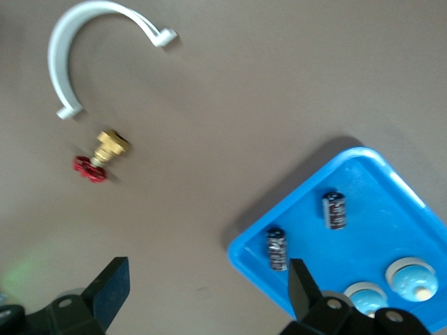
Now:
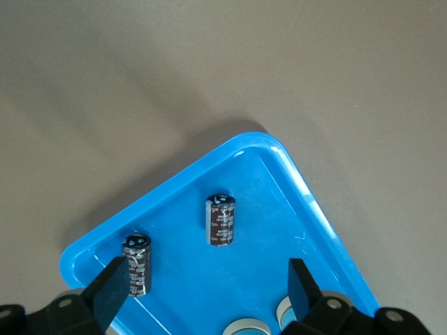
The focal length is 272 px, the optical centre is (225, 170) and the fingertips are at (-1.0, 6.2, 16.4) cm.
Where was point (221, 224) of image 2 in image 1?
[337, 214]
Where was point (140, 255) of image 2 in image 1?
[280, 242]
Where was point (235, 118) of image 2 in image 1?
[335, 136]
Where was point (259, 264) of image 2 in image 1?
[367, 240]
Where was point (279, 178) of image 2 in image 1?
[376, 174]
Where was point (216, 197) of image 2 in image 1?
[329, 194]
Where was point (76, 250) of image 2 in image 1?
[235, 246]
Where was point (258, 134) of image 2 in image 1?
[356, 148]
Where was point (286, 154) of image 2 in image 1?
[379, 156]
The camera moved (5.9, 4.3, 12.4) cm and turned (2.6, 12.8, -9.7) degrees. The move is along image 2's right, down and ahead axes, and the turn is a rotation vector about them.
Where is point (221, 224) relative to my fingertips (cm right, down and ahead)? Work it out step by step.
Same point in image 1: (337, 214)
Lens distortion: small
With the camera's turn undone = (337, 214) rotated by (-2.6, -12.8, 9.7) degrees = (263, 236)
Disparity in x = 263 - 221 = 42 px
Pixels from centre = 263 - 225 = 38 px
Depth = (focal length × move right - pixels from centre × move ahead) / disparity = (272 × 5.9 - 38 × 12.4) / 42 = (1604.8 - 471.2) / 42 = 1133.6 / 42 = 27.0 cm
Right of the camera = (x - centre x) × depth / focal length = (221 - 225) × 27.0 / 272 = -0.4 cm
Down from the camera = (y - centre y) × depth / focal length = (224 - 170) × 27.0 / 272 = 5.4 cm
From the fingertips = (right, down, depth) - fingertips = (-0.4, 5.4, 27.0) - (-1.0, 6.2, 16.4) = (0.6, -0.8, 10.6) cm
Is that point where the fingertips would close? no
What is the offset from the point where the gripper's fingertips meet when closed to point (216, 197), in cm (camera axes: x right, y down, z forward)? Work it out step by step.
Same point in image 1: (329, 194)
Lens distortion: small
With the camera's turn undone = (329, 194) rotated by (-2.6, -12.8, 9.7) degrees = (258, 216)
Disparity in x = 258 - 216 = 42 px
Pixels from centre = 258 - 225 = 33 px
Depth = (focal length × move right - pixels from centre × move ahead) / disparity = (272 × 5.9 - 33 × 12.4) / 42 = (1604.8 - 409.2) / 42 = 1195.6 / 42 = 28.5 cm
Right of the camera = (x - centre x) × depth / focal length = (216 - 225) × 28.5 / 272 = -0.9 cm
Down from the camera = (y - centre y) × depth / focal length = (197 - 170) × 28.5 / 272 = 2.8 cm
From the fingertips = (right, down, depth) - fingertips = (-0.9, 2.8, 28.5) - (-1.0, 6.2, 16.4) = (0.1, -3.4, 12.1) cm
Is that point where the fingertips would close? no
